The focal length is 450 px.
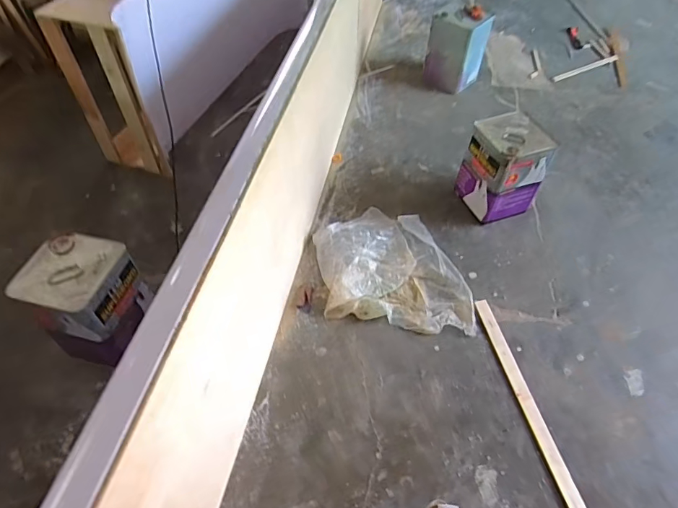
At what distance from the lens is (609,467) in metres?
1.196

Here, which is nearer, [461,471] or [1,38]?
[461,471]

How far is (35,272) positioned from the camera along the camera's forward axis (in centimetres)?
117.4

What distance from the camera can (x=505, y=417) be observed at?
1.287 metres

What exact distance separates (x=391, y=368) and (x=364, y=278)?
0.307 m

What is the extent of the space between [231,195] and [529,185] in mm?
1140

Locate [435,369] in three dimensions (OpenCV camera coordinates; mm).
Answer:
(296, 353, 1377)

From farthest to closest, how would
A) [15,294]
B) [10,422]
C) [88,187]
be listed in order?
[88,187] > [10,422] > [15,294]

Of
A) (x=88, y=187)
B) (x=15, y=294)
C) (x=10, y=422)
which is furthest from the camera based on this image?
(x=88, y=187)

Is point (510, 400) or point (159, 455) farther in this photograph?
point (510, 400)

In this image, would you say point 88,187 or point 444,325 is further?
point 88,187

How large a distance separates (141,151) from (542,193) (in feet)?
5.360

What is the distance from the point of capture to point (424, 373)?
1.362 m

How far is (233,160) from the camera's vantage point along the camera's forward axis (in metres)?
1.083

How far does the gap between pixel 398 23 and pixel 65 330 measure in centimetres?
227.1

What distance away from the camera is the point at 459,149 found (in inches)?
78.85

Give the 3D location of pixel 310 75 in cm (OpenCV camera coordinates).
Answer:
(-8.1, -52.3, 130.1)

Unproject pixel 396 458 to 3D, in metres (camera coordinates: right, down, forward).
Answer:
(0.158, 0.557, 1.225)

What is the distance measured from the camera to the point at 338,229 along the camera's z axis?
5.253ft

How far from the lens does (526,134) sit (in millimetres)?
1571

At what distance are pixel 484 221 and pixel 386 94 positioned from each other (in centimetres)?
86.3

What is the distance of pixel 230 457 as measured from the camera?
117.4 centimetres

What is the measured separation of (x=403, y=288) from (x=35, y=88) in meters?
1.893
